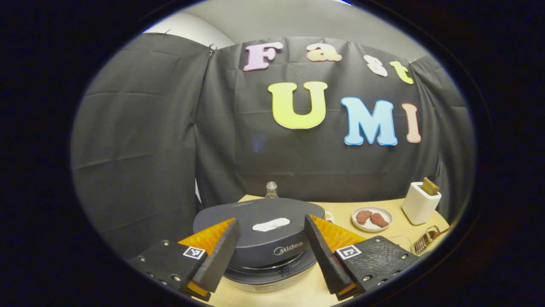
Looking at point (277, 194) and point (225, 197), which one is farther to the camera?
point (225, 197)

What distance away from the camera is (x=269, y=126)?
2.512ft

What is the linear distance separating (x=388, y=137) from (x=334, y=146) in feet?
1.228

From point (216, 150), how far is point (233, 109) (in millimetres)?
322

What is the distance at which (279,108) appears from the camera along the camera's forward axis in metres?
0.737

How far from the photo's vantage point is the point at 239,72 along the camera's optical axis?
2.565 ft

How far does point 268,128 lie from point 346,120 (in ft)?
1.515

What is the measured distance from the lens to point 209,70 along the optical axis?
81.6cm

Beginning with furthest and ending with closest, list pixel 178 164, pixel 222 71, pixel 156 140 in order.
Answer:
pixel 222 71
pixel 178 164
pixel 156 140

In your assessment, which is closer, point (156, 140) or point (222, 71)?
point (156, 140)

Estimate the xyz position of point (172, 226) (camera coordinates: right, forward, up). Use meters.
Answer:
(-0.650, 0.580, -0.522)

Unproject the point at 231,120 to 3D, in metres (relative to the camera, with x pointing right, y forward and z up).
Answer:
(-0.264, 0.816, 0.254)

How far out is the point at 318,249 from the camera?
0.268 feet

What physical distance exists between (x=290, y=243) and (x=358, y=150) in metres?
0.726

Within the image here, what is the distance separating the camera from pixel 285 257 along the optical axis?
4.65 inches

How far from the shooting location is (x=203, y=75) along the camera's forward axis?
2.764ft

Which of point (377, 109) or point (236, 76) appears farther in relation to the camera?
point (236, 76)

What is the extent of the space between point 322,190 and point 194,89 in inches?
47.12

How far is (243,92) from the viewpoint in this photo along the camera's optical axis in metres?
0.784

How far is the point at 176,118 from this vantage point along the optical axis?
0.693 metres

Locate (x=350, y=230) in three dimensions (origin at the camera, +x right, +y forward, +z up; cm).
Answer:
(31.2, 39.7, -34.2)

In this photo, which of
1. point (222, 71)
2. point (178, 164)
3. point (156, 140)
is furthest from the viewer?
point (222, 71)

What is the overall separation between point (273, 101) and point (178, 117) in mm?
637
